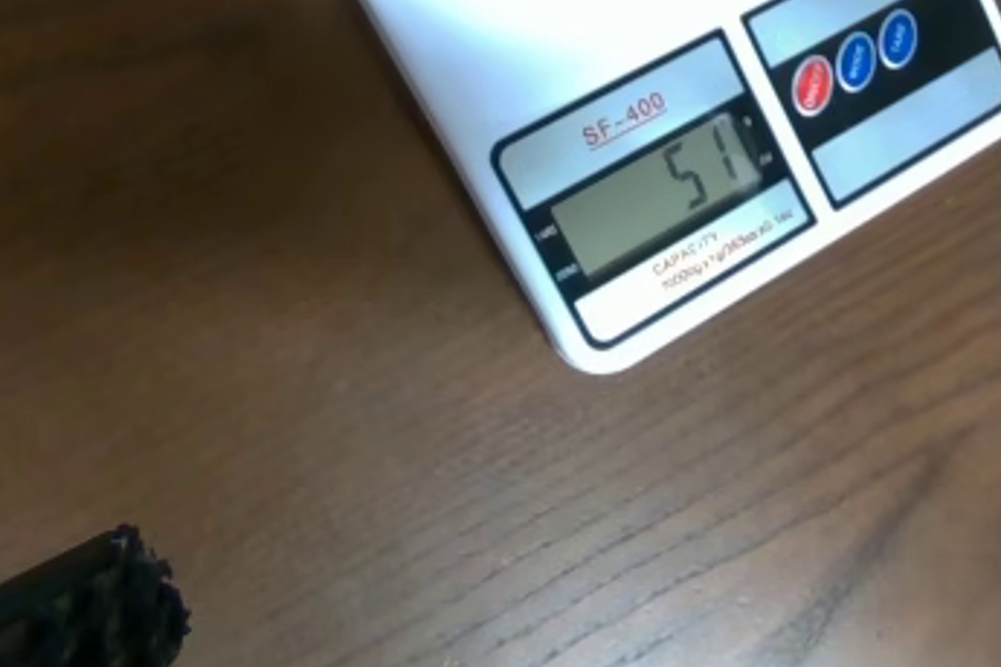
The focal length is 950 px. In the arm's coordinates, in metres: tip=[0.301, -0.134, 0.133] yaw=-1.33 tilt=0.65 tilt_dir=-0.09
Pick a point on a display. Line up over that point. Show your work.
Display: pixel (694, 175)
Spot straight below the gripper: (488, 489)
Error right in the picture: about 0.046 m
Error up in the picture: about 0.076 m
Picture right, in the arm's axes = (cos(yaw), sin(yaw)) = (cos(-1.33), sin(-1.33)) = (0.238, -0.971)
Picture up, in the arm's axes = (-sin(yaw), cos(yaw)) = (0.971, 0.238)
Move = error right * picture right + error up * picture up = 0.046 * (0.238, -0.971) + 0.076 * (0.971, 0.238) = (0.085, -0.027) m
Target = tip + move = (0.301, -0.134) + (0.085, -0.027) = (0.386, -0.161) m
Distance to move = sqrt(0.085^2 + (-0.027)^2) = 0.089 m
Lined up before moving (within 0.02 m)? 0.089 >= 0.02, so no
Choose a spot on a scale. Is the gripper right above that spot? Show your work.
Scale: pixel (700, 88)
Spot straight below the gripper: (488, 489)
Error right in the picture: about 0.047 m
Error up in the picture: about 0.098 m
Picture right, in the arm's axes = (cos(yaw), sin(yaw)) = (cos(-1.33), sin(-1.33)) = (0.238, -0.971)
Picture up, in the arm's axes = (-sin(yaw), cos(yaw)) = (0.971, 0.238)
Move = error right * picture right + error up * picture up = 0.047 * (0.238, -0.971) + 0.098 * (0.971, 0.238) = (0.106, -0.022) m
Target = tip + move = (0.301, -0.134) + (0.106, -0.022) = (0.407, -0.156) m
Distance to move = sqrt(0.106^2 + (-0.022)^2) = 0.108 m
Lined up (within 0.02 m)? 0.108 >= 0.02, so no
